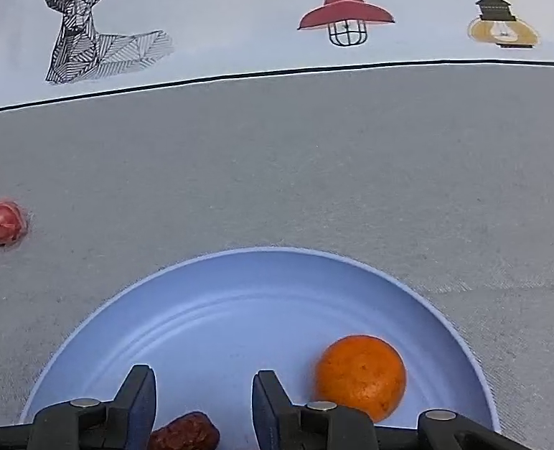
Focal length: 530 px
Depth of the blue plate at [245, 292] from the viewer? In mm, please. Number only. 260
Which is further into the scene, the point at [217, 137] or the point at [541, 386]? point at [217, 137]
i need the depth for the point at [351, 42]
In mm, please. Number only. 424
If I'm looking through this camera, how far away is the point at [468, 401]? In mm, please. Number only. 203
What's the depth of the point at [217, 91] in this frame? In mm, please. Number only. 409
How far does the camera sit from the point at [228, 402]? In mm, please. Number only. 230
